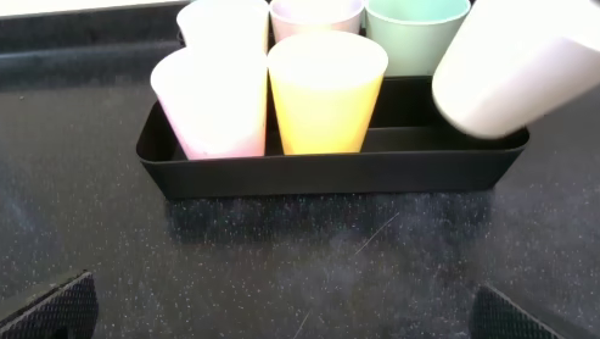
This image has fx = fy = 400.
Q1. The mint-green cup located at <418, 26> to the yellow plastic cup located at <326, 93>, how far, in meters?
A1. 0.111 meters

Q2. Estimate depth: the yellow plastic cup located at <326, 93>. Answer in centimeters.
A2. 23.7 centimeters

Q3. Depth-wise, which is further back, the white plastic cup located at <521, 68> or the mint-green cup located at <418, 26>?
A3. the mint-green cup

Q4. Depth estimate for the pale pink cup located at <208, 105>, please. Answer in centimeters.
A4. 23.5 centimeters

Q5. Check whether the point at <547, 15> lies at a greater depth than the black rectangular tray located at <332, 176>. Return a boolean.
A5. false

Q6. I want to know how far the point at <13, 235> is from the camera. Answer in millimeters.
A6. 267 millimeters

